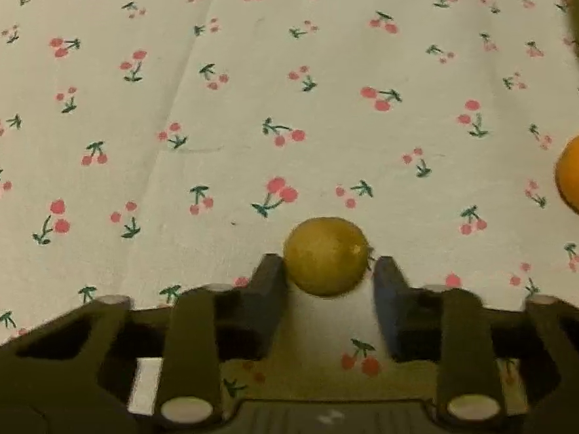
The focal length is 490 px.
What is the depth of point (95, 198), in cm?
17.0
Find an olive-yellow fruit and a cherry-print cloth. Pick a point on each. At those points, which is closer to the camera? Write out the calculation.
Olive-yellow fruit: at (327, 251), depth ≈ 14.6 cm
Cherry-print cloth: at (141, 79), depth ≈ 20.1 cm
Comparison: 14.6 < 20.1
Closer to the camera: olive-yellow fruit
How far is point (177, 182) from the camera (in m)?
0.179
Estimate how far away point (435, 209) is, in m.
0.187
